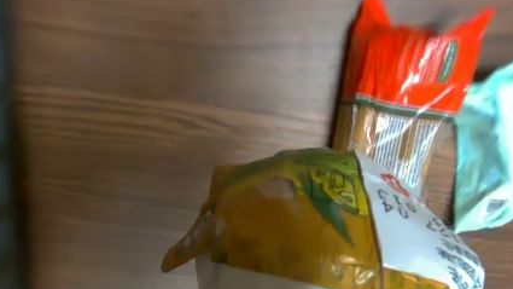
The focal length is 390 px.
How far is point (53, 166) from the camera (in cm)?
28.4
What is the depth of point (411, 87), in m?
0.26
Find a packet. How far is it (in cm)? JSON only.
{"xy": [409, 74], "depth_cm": 25.3}
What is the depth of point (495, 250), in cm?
32.7
